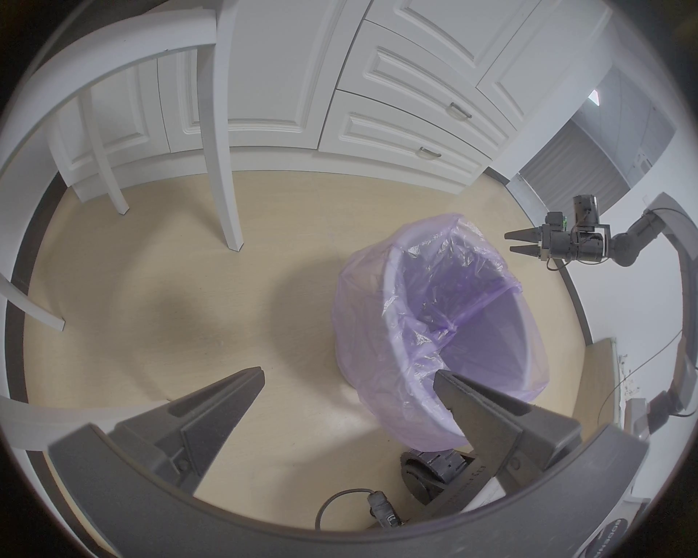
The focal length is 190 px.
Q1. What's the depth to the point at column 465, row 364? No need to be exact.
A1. Roughly 9 in.

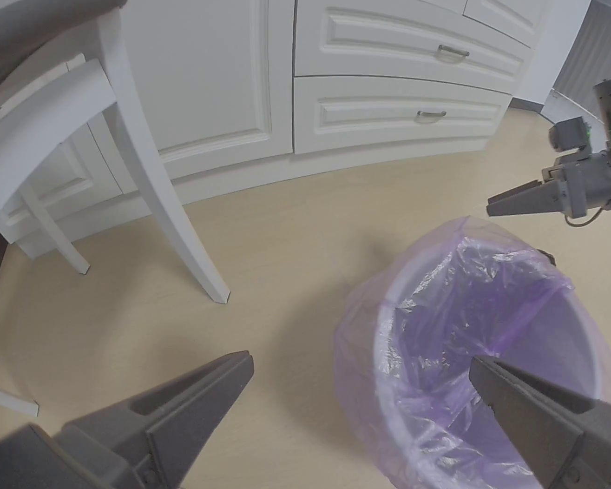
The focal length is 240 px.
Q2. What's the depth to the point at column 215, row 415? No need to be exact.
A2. Roughly 3 in.

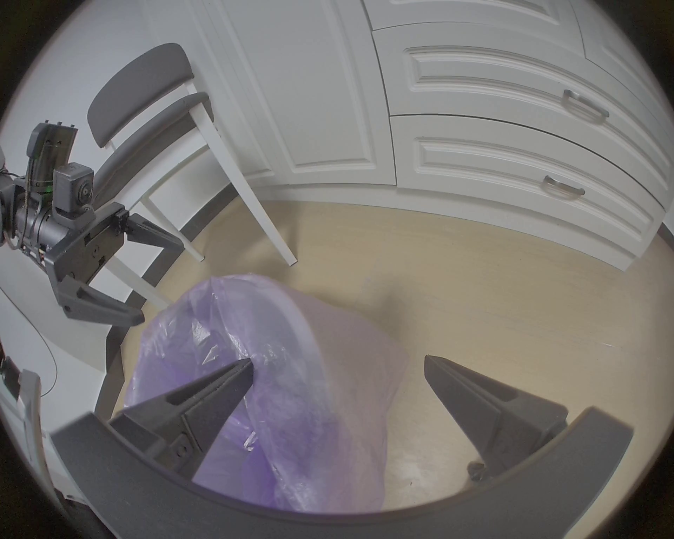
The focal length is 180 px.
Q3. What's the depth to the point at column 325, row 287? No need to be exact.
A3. Roughly 17 in.

